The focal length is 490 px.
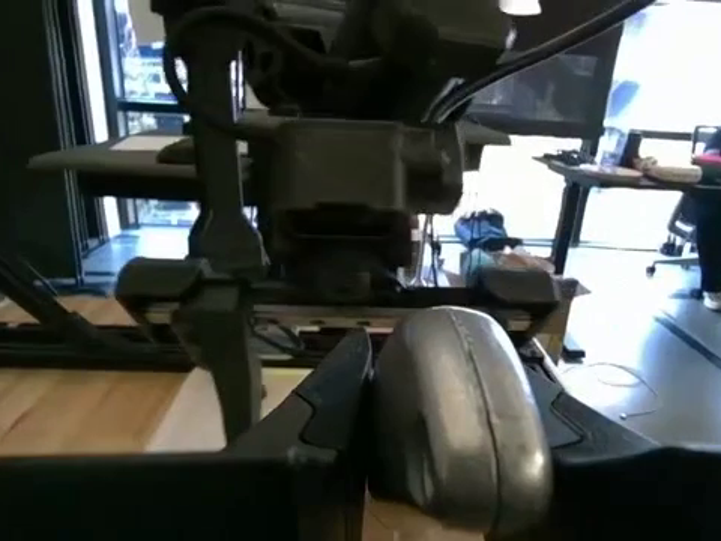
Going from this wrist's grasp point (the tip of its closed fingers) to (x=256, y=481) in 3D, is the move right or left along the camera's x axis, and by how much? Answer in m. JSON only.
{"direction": "left", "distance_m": 0.020}

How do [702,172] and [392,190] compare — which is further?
[702,172]

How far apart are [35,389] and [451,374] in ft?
1.894

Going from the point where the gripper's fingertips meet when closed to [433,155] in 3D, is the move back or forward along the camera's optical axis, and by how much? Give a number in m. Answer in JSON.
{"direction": "forward", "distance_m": 0.057}

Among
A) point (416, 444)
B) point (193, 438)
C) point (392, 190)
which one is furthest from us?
point (193, 438)

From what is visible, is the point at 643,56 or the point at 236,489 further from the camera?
the point at 643,56

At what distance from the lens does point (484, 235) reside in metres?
2.755

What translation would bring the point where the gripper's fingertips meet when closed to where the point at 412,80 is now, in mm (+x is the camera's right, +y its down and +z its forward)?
(9, -96, 88)

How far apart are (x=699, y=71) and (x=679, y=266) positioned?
1271mm

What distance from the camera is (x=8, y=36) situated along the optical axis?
7.296 ft

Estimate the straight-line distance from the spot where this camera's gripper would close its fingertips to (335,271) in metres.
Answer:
0.098

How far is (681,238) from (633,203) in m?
0.379

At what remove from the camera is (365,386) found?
3.20 inches

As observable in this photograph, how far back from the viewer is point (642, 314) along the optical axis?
97.80 inches

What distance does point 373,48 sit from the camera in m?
0.199

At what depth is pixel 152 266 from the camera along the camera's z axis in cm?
19.6

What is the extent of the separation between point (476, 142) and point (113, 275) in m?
2.458

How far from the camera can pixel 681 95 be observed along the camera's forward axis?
310.4 centimetres

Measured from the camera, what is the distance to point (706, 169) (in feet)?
6.078

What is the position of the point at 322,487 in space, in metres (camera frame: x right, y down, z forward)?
(-0.004, 0.022, 0.048)

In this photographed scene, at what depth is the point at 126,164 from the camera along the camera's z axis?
775 millimetres

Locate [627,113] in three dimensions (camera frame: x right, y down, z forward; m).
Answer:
(1.761, -1.036, 3.154)

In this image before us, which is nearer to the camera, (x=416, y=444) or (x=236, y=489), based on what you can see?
(x=236, y=489)

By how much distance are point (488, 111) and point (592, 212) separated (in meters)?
0.946

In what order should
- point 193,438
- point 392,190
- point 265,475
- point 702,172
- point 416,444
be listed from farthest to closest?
point 702,172, point 193,438, point 392,190, point 416,444, point 265,475

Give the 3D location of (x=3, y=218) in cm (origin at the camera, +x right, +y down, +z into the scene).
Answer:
(-180.5, -26.2, 246.9)

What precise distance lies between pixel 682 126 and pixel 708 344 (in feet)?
5.529
